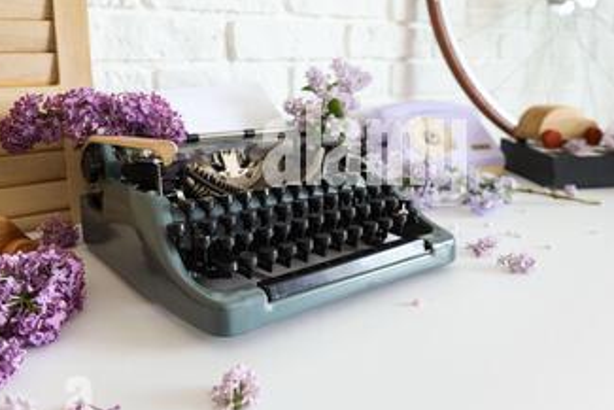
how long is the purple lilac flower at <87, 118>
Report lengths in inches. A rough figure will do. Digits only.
7
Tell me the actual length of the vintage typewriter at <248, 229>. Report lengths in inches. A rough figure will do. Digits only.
13
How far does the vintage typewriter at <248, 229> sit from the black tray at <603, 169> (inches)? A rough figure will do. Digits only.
25
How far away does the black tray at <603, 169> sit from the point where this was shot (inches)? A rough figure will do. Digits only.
47
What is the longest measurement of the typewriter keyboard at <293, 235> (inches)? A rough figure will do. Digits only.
9
